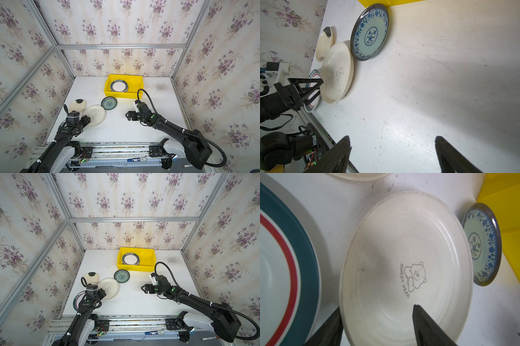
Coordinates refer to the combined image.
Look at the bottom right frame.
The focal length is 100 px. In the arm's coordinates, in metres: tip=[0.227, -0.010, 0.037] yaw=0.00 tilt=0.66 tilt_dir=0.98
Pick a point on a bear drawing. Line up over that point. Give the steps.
Bear drawing: at (418, 275)
Going straight down, the gripper lands at: (371, 303)
Gap right in the picture ~ 0.067 m
Gap up in the picture ~ 0.024 m
Picture right, in the arm's axes = (cos(yaw), sin(yaw)) = (cos(0.00), sin(0.00)) = (1.000, 0.000)
Picture up, in the arm's axes = (-sin(yaw), cos(yaw)) = (0.000, 1.000)
Move = gap right * picture right + gap up * picture up = 0.067 * (1.000, 0.000) + 0.024 * (0.000, 1.000) = (0.067, 0.024) m
New position = tip + move = (0.227, -0.010) + (0.067, 0.024) = (0.294, 0.014) m
Distance to move = sqrt(0.067**2 + 0.024**2) = 0.071 m
Lined up before the move (within 0.02 m)? 0.071 >= 0.02, so no
